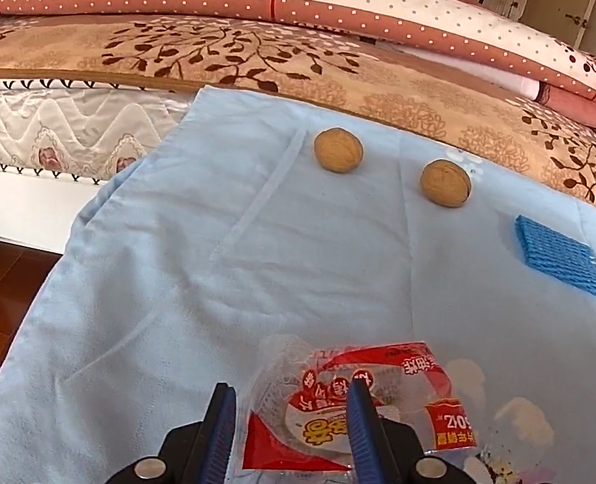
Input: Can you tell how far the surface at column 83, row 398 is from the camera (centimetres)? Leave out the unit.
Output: 12.4
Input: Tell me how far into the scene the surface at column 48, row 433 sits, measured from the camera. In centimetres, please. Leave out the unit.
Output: 10.9
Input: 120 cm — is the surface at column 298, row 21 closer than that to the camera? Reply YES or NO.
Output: YES
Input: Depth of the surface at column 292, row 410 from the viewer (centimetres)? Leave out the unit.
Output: 12.5
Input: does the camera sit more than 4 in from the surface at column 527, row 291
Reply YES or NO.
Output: YES
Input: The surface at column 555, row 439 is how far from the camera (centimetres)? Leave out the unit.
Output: 15.4
